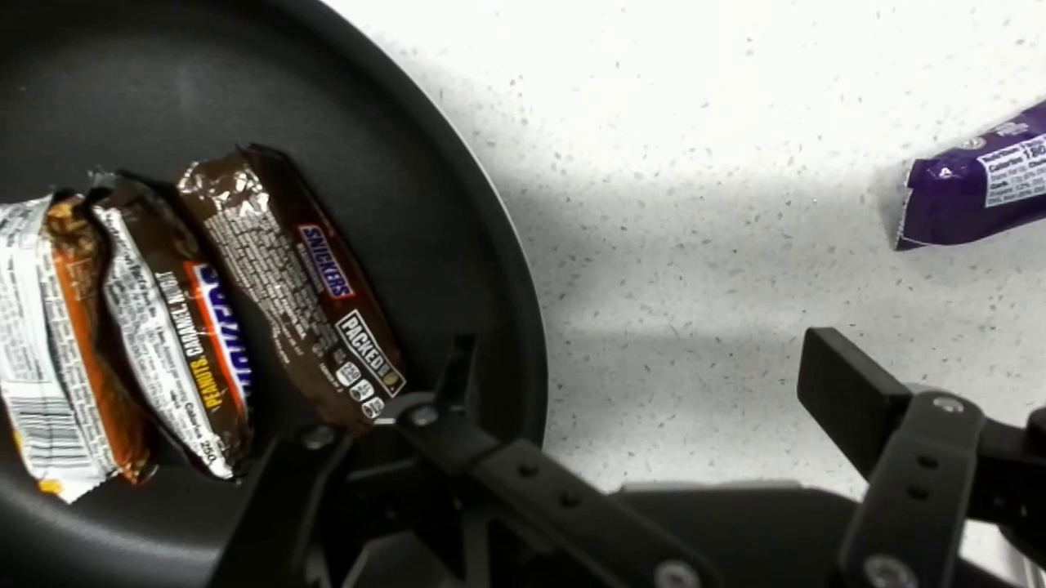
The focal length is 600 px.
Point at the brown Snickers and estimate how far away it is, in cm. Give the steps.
Pixel: (277, 270)
Edge pixels: (257, 308), (351, 251)
Size in pixels = √((351 − 257)² + (308 − 251)²) = 110 px
True size ≈ 3.9 cm
Depth = focal length × true size ÷ size in pixels = 600 × 3.9 ÷ 110 = 21.3 cm
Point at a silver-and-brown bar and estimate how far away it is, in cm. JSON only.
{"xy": [171, 326], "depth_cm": 22.5}
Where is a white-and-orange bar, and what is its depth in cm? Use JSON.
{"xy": [49, 326], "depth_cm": 21.1}
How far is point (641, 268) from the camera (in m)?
0.246
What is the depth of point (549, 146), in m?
0.227
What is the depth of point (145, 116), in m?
0.214
